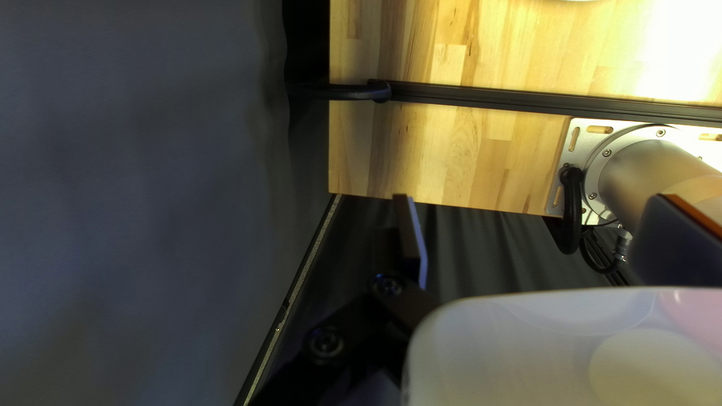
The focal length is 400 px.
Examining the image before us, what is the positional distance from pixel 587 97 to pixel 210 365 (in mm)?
534

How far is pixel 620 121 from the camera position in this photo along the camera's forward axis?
0.444 m

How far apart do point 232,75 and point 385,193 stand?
238 millimetres

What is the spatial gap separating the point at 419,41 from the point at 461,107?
3.50 inches

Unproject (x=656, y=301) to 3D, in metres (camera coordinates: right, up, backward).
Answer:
(0.056, -0.017, -0.076)

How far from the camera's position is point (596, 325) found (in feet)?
0.234

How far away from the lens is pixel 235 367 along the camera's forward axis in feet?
1.800

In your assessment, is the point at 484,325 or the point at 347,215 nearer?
the point at 484,325

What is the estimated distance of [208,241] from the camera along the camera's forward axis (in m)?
0.443

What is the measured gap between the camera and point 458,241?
2.342ft

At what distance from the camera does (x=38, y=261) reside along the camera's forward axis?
10.13 inches

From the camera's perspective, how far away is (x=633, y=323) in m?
0.072

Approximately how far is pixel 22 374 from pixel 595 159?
1.835ft

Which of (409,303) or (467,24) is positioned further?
(467,24)

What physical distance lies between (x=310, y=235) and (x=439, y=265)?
0.260 metres

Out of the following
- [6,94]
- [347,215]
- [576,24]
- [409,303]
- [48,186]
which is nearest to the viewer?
[409,303]

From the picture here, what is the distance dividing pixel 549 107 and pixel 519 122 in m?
0.034

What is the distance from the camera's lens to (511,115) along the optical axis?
18.36 inches

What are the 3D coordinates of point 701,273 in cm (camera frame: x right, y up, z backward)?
(10.0, -1.8, -11.7)

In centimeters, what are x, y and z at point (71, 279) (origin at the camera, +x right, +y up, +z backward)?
(-20.3, -4.8, -28.2)

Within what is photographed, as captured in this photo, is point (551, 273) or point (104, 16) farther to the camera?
point (551, 273)

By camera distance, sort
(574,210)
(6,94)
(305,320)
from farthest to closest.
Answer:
(305,320) → (574,210) → (6,94)

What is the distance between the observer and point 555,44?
429 mm
